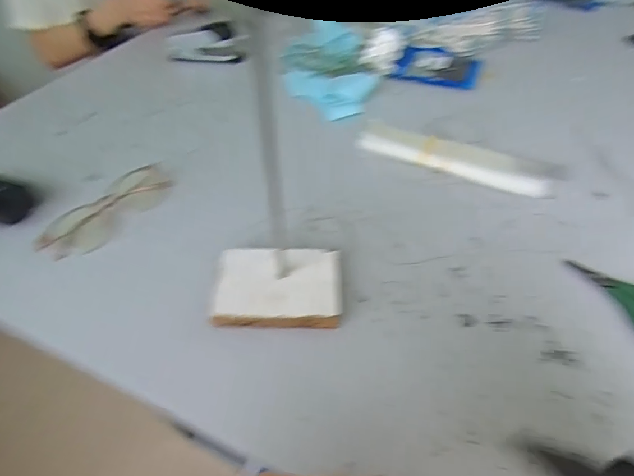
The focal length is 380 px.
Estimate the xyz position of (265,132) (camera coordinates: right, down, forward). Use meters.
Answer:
(-0.061, -0.124, 0.454)

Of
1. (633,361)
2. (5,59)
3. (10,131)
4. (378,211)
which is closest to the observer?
(633,361)

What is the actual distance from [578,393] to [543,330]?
4.9 cm

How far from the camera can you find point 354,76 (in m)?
0.555

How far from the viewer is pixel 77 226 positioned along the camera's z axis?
36.9 cm

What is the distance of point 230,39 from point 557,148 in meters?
0.493

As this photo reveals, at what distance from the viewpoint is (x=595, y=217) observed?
0.375m

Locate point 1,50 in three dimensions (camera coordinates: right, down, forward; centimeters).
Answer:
(-97.6, -58.2, 119.2)

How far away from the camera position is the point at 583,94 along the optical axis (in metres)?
0.515

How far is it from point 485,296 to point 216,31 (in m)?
0.542

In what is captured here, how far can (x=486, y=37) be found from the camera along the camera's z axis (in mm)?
616

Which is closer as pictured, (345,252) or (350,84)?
(345,252)

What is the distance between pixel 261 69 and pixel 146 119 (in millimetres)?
194

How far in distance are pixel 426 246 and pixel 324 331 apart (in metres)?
0.129

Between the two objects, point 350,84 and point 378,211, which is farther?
point 350,84

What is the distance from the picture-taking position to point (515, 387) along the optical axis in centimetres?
27.0

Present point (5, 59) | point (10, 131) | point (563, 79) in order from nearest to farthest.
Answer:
1. point (10, 131)
2. point (563, 79)
3. point (5, 59)

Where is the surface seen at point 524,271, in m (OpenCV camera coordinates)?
(0.181, 0.030, 0.334)

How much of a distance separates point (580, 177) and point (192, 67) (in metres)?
0.558

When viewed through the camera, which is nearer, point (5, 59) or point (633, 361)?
point (633, 361)

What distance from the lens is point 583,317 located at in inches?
11.86

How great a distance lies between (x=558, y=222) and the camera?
0.370m

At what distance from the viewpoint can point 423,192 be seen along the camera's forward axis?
0.401 m
